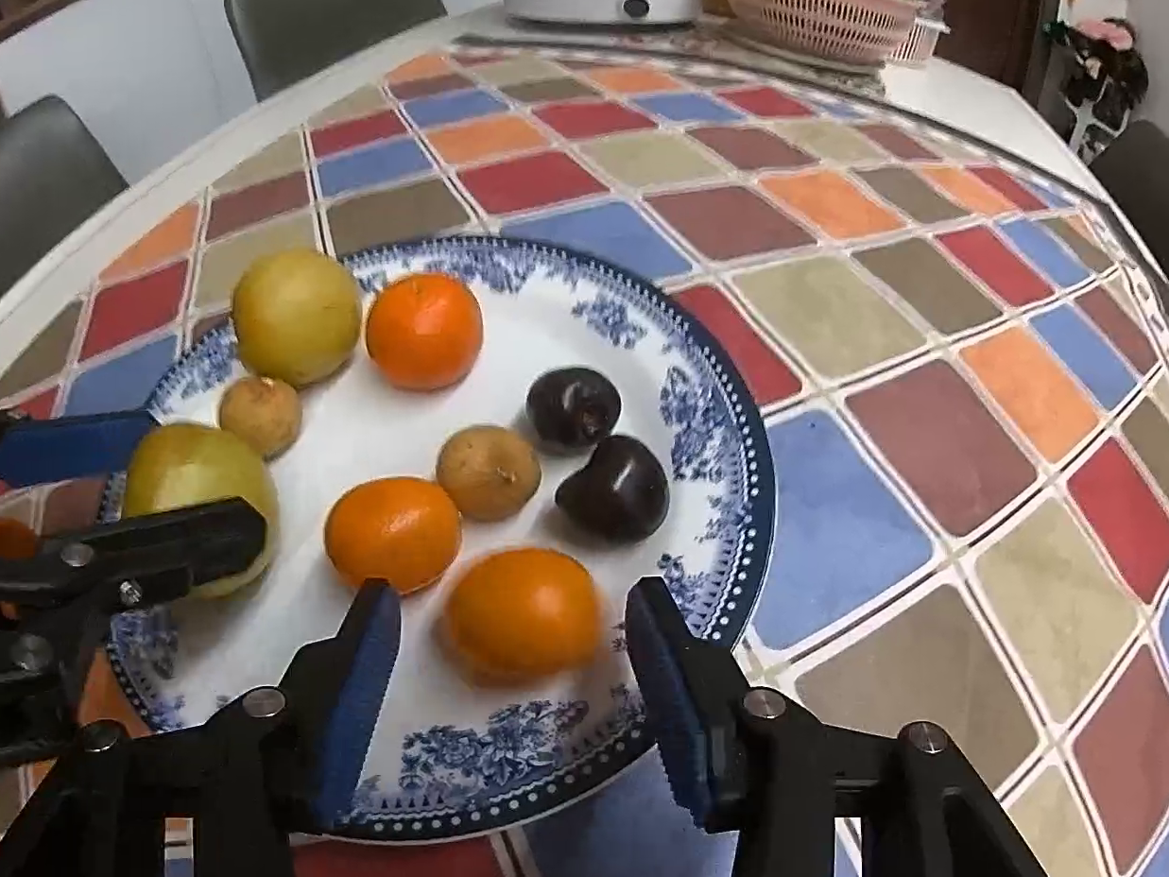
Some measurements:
The orange at (421, 319) lies at roughly 179 millimeters from the camera.
The distance between the camera and the yellowish fruit at (296, 306) comes out to 177 millimeters.
The estimated width of the orange at (421, 319) is 38 millimeters.
Seen from the camera, the fruit plate lies at a depth of 116 millimeters.
